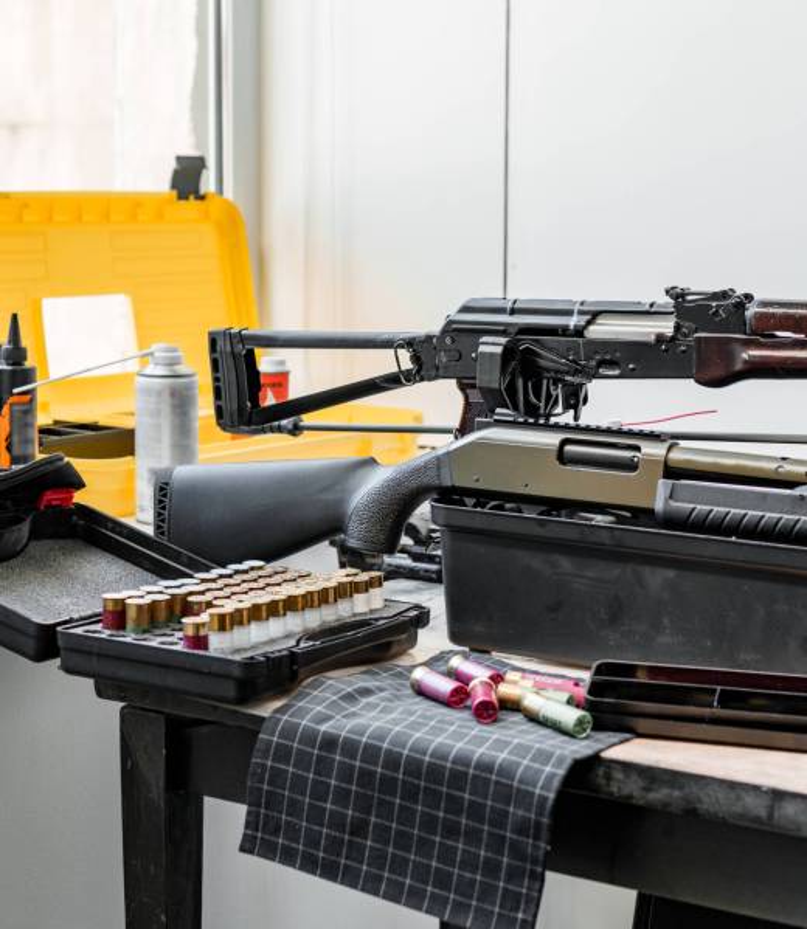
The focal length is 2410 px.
How wide is the green shotgun shell near 556,715, for grasping purposes?
0.02 m.
Which is nearer in depth, the aerosol spray can near 163,421 or the black pistol grip near 394,501?
[1] the black pistol grip
[2] the aerosol spray can
1
What's the actual width across the black pistol grip near 394,501?
[1] 0.02 m
[2] 0.04 m
2
Let me know the depth of the green shotgun shell near 556,715.
[1] 2.69 m
[2] 3.99 m
[3] 1.22 m
[4] 1.82 m
4
What's the real length of the black tool case near 239,669, longest dimension?
[1] 0.50 m
[2] 0.28 m
2
Please work out how wide the aerosol spray can near 163,421 is.
[1] 0.13 m
[2] 0.07 m
2
